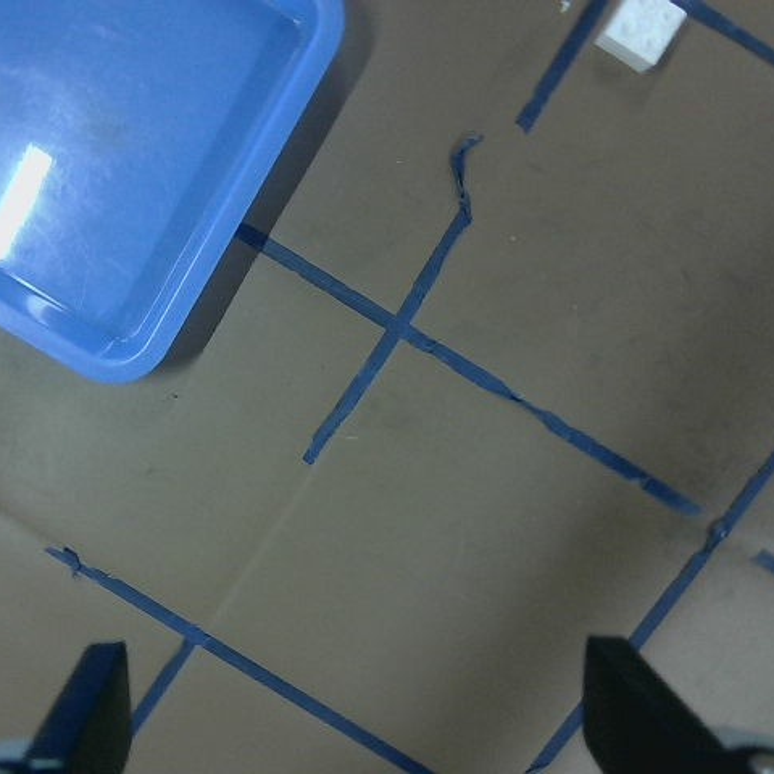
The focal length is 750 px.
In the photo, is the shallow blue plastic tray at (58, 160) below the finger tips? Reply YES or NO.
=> NO.
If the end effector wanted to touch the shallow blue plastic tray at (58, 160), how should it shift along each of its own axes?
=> Left by 15.7 centimetres / up by 16.1 centimetres / forward by 31.2 centimetres.
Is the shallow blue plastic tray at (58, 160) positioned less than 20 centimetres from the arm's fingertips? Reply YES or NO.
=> NO.
